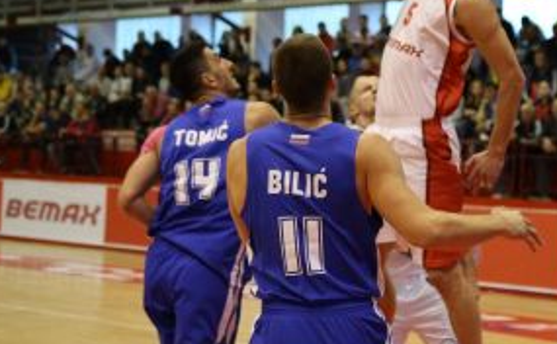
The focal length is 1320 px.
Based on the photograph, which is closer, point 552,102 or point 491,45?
point 491,45

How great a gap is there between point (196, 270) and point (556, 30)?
16.2 metres

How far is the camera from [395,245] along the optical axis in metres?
6.00

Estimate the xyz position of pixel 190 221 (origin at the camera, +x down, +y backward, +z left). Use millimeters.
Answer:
(198, -5307, 348)

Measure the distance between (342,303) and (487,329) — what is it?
1010cm

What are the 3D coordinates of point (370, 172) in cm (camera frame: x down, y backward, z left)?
(0, -407, -28)

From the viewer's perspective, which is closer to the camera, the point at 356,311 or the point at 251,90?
the point at 356,311

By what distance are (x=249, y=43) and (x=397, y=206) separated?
74.9 ft

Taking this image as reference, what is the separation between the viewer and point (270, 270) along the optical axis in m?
4.14

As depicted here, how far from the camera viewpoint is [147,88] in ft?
84.5

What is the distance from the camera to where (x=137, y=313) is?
46.2ft

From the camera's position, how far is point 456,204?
6025mm

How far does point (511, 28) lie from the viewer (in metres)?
21.4

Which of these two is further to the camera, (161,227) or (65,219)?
(65,219)

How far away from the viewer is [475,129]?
18988 mm

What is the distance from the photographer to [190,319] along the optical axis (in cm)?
512

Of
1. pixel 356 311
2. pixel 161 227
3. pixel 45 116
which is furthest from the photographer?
pixel 45 116

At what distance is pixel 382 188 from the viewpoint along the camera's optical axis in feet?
13.2

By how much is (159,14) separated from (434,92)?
22.4 metres

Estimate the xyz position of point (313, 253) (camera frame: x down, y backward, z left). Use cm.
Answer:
(25, -408, -11)

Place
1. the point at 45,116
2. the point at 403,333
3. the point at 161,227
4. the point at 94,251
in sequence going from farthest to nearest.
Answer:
the point at 45,116, the point at 94,251, the point at 403,333, the point at 161,227

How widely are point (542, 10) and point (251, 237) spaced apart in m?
20.3

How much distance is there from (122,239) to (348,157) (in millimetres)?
20001
